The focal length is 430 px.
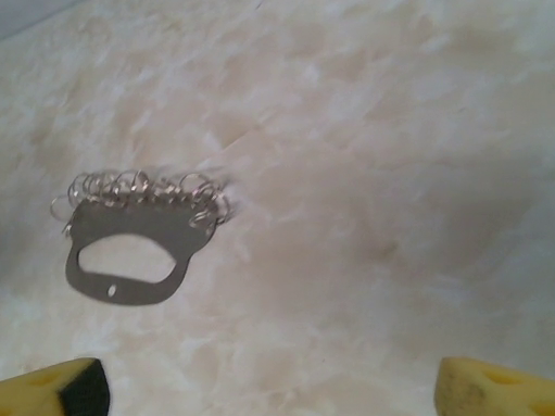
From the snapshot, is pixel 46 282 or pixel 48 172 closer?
pixel 46 282

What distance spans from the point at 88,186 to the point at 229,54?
0.532 ft

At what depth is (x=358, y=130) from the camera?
25.4cm

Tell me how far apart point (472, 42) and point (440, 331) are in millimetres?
162

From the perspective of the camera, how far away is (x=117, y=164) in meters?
0.35

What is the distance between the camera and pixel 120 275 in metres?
0.30

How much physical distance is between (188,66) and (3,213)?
0.24 m

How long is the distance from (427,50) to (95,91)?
320 millimetres

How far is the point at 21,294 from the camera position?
344 millimetres

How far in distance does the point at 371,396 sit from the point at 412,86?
17.0cm

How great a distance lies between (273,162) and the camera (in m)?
0.28

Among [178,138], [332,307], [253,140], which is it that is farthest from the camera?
[178,138]

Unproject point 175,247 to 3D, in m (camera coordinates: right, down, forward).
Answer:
(-0.068, 0.026, 0.285)

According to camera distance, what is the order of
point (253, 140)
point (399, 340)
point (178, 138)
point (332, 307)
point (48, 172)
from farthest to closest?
1. point (48, 172)
2. point (178, 138)
3. point (253, 140)
4. point (332, 307)
5. point (399, 340)

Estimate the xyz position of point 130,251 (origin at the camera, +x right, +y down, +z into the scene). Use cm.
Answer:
(-10.5, 3.1, 30.3)

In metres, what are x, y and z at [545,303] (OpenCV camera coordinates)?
(0.109, 0.039, 0.174)

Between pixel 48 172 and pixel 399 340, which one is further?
pixel 48 172

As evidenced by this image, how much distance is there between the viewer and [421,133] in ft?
0.77

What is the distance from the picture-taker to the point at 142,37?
424 mm

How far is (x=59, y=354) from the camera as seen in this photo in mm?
294

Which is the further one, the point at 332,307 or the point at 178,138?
the point at 178,138

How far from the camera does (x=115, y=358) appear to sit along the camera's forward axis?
26.8cm

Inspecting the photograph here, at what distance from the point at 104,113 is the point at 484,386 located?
0.40m
